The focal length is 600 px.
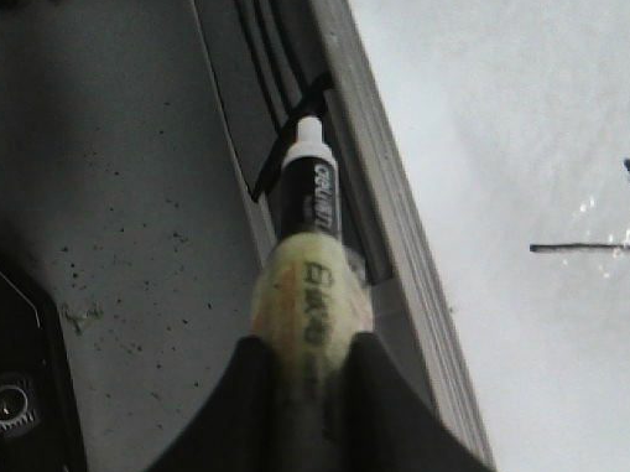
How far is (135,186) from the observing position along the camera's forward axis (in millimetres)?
1095

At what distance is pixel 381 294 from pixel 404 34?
0.180 m

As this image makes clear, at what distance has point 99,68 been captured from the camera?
1137mm

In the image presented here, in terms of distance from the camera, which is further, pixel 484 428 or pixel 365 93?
pixel 365 93

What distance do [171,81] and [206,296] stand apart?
0.423 m

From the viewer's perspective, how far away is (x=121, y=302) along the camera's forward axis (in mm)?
1039

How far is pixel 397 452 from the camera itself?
0.077 meters

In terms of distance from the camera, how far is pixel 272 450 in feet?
0.319

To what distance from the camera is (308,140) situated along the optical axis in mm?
162

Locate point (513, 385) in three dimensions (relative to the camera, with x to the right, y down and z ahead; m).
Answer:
(0.084, 0.063, 0.261)

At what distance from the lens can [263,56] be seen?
0.511 metres

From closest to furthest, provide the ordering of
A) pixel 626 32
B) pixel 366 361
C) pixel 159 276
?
pixel 366 361, pixel 626 32, pixel 159 276

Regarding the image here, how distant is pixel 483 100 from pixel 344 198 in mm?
191

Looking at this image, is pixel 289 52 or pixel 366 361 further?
pixel 289 52

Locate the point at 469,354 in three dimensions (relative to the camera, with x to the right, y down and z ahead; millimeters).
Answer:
(68, 52, 271)

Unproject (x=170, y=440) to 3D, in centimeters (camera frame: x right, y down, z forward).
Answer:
(-23.7, 33.4, 100.6)

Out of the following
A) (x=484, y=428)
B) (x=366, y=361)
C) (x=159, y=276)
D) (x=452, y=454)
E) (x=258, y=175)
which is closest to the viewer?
(x=452, y=454)

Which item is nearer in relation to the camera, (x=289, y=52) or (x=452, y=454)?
(x=452, y=454)

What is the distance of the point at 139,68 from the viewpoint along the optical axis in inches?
45.42

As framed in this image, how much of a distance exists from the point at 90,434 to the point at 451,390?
852mm

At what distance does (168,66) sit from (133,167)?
0.220 m

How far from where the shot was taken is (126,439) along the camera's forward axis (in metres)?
0.988

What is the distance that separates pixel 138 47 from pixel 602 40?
1.069m
